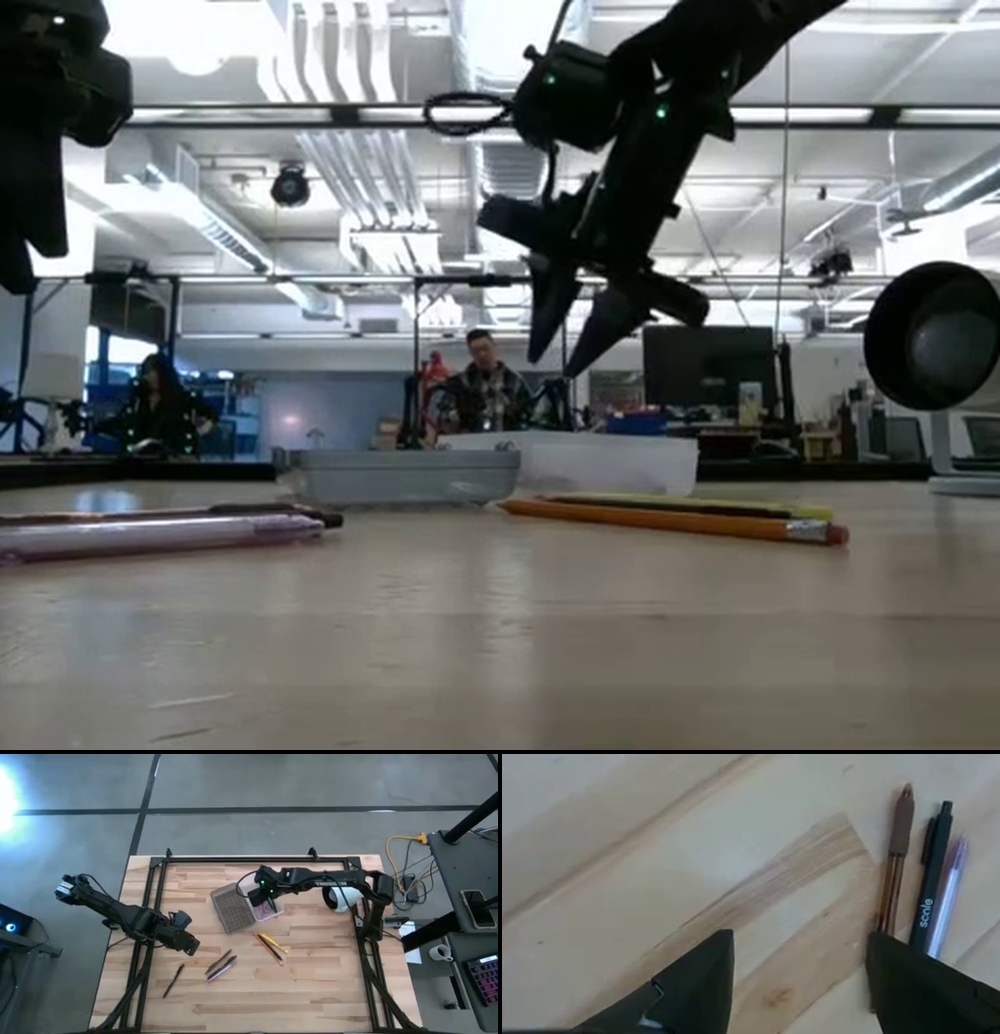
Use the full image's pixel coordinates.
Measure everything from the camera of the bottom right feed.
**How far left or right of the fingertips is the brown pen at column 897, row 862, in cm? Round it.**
Right: 7 cm

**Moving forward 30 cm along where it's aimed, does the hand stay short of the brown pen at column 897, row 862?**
No

